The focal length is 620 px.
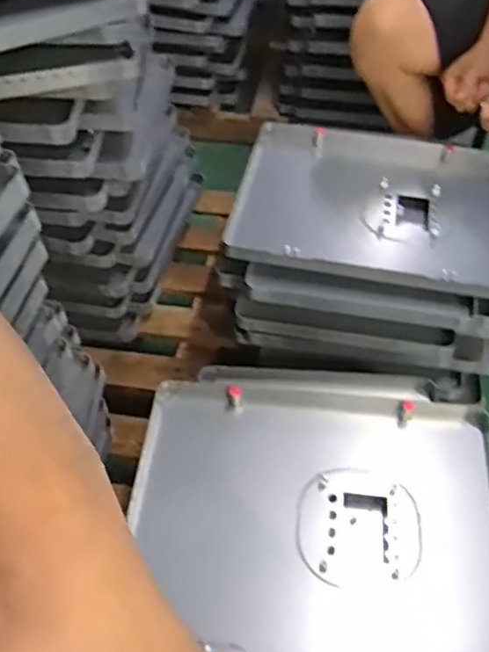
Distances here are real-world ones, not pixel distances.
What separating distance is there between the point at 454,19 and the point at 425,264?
494 millimetres

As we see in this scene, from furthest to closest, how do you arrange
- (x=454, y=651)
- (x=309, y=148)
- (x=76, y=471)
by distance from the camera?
(x=309, y=148)
(x=454, y=651)
(x=76, y=471)

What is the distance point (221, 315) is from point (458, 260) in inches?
19.52

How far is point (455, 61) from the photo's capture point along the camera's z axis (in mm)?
1111

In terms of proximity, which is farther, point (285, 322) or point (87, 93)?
point (285, 322)

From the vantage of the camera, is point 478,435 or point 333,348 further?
point 333,348

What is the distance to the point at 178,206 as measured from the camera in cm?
131.2

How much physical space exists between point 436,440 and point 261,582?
297mm

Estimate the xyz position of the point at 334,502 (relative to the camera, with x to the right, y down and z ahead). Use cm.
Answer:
(11.5, 22.5, 79.4)

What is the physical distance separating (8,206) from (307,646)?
57.1 cm

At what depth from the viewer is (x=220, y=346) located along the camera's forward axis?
4.007 feet

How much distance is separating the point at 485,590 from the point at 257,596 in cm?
26.3

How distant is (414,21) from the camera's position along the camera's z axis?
106.2 cm

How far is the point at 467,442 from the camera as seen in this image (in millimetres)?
835

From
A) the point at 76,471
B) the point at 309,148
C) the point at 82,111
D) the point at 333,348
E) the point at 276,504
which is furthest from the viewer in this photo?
the point at 309,148

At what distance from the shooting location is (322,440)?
2.768 ft

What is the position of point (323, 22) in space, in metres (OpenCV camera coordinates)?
(0.198, -0.762, 1.561)

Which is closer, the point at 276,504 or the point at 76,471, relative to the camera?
the point at 76,471

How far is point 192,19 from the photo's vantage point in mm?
1533

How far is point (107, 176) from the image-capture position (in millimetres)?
942

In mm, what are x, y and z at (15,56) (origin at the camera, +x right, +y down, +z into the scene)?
(-292, -344, 806)

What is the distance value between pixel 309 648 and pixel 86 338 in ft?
2.369

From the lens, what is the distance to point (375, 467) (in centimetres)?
81.3
